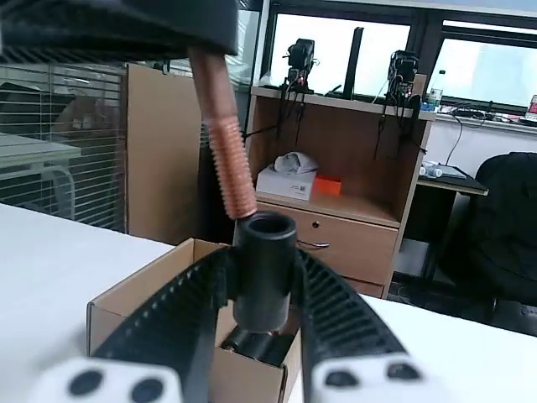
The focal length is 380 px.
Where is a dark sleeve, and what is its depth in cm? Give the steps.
Location: (264, 269)
Endpoints: (265, 211), (265, 332)
Apparent size = 332 - 211 = 121 px
Real size: about 4.2 cm
Depth = focal length * real size / apparent size = 380 * 4.2 / 121 = 13.2 cm
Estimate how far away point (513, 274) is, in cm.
147.0
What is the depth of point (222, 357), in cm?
27.0
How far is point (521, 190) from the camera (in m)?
1.503
